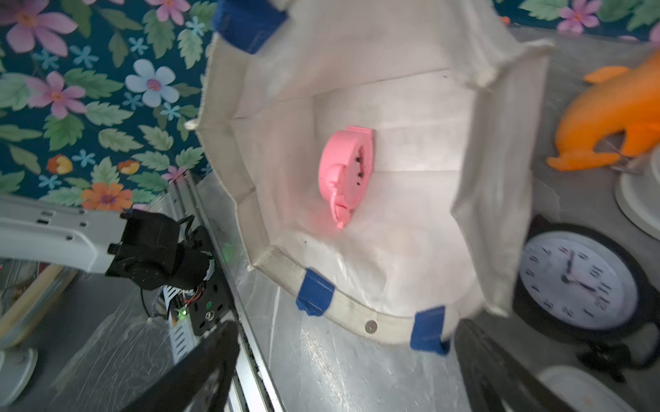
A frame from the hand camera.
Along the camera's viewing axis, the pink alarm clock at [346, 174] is 28 cm out.
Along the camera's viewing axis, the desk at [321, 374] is 29 cm out.
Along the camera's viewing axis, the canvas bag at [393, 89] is 28 cm out.
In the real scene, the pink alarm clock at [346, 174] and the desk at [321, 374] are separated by 24 cm, point to point.
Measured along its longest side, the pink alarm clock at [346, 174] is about 13 cm.
